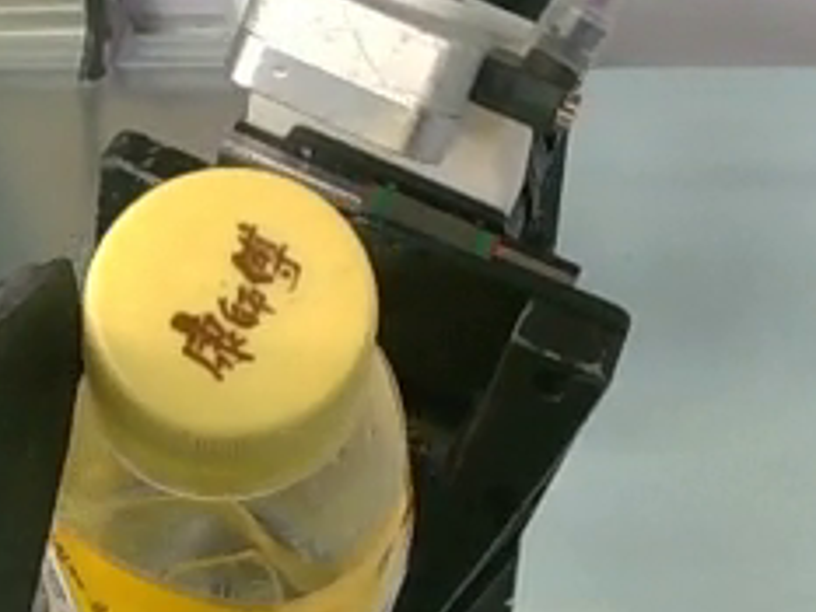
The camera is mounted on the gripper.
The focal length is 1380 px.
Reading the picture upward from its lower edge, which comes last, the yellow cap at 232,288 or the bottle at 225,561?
the yellow cap
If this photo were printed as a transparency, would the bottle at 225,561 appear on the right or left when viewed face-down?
right
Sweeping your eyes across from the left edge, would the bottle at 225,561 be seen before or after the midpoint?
before
